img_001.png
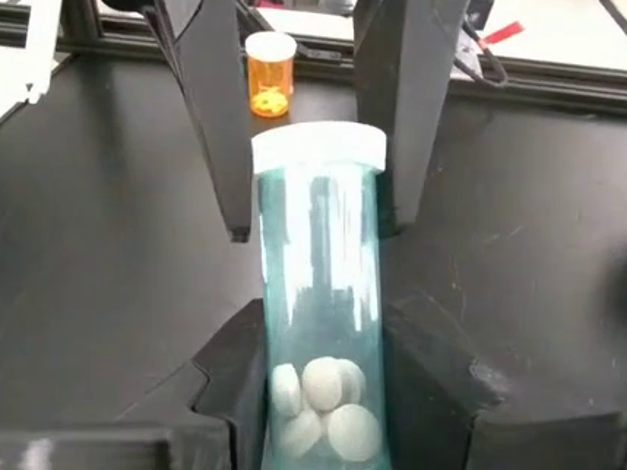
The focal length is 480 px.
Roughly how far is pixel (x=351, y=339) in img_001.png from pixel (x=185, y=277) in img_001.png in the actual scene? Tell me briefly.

About 0.249 meters.

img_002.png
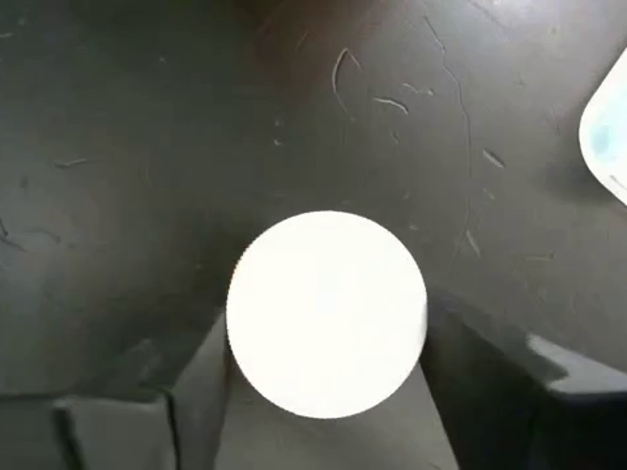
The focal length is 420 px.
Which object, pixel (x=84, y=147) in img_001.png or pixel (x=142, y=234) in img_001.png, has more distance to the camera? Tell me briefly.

Pixel (x=84, y=147) in img_001.png, by depth.

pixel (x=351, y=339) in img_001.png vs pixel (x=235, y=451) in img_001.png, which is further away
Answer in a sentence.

Pixel (x=351, y=339) in img_001.png is deeper.

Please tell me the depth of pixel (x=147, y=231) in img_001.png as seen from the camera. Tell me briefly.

Roughly 0.346 meters.

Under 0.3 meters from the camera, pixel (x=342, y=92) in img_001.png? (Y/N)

N.

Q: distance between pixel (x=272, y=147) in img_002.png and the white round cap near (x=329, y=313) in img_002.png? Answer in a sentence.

I'd say 0.088 meters.

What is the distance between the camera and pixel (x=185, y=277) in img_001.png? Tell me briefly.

0.318 meters from the camera.

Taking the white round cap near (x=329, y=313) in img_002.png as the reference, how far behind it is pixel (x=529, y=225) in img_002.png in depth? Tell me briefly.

Just about 0.084 meters.

